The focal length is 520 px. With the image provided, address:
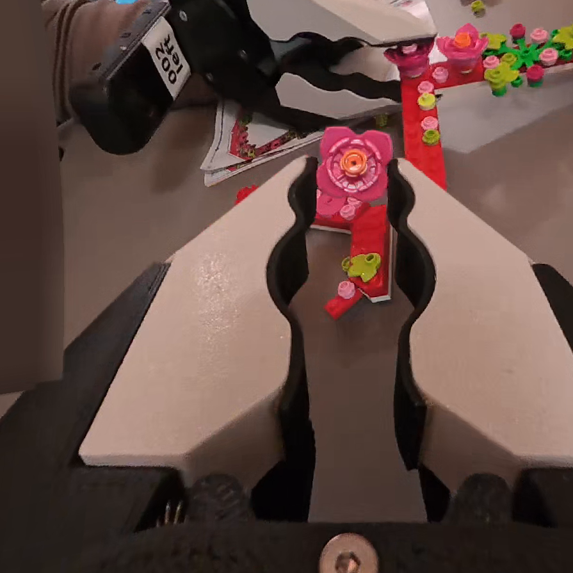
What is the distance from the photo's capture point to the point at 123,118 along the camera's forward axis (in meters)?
0.266

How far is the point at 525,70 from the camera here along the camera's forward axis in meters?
0.212

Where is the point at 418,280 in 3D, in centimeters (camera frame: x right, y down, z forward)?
(2.6, -0.2, 9.9)

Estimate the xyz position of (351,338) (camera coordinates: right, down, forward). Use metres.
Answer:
(0.029, 0.020, 0.217)

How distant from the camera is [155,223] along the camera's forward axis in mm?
342

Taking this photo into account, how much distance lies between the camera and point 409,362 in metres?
0.077

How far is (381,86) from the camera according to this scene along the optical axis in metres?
0.251

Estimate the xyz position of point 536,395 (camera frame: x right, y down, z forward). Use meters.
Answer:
(0.035, 0.014, 0.070)

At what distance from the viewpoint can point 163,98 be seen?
295 millimetres

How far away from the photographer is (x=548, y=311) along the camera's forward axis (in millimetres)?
81

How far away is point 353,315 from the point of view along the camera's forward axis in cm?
22.3

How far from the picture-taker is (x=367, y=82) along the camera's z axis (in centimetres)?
25.6
